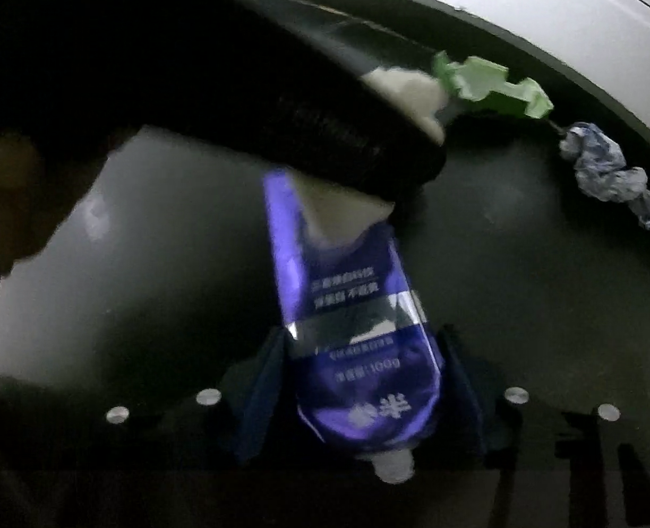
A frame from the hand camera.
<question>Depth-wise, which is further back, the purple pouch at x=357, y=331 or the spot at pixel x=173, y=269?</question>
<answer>spot at pixel x=173, y=269</answer>
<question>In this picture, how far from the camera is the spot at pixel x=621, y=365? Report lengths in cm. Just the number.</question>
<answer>10.4</answer>
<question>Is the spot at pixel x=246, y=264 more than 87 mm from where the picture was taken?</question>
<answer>yes</answer>
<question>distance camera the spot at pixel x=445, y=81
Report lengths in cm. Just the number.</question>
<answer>15.8</answer>
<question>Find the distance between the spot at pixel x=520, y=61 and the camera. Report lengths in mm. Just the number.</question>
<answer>154</answer>
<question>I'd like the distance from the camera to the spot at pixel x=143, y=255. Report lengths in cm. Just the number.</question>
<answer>16.1</answer>
